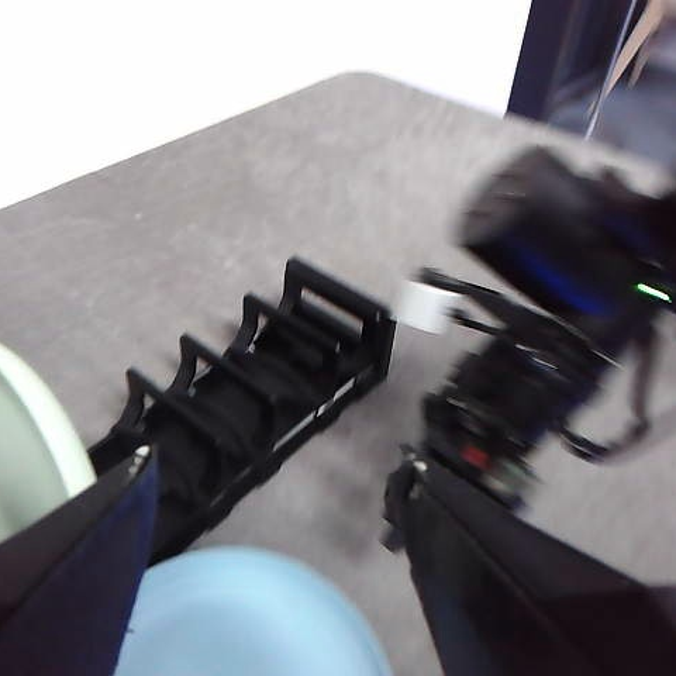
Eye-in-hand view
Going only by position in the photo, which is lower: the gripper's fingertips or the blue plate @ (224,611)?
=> The blue plate @ (224,611)
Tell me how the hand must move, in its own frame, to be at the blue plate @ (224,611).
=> Left: 1.4in, down: 9.8in, forward: 8.8in
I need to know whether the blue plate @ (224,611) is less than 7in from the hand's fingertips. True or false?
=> False
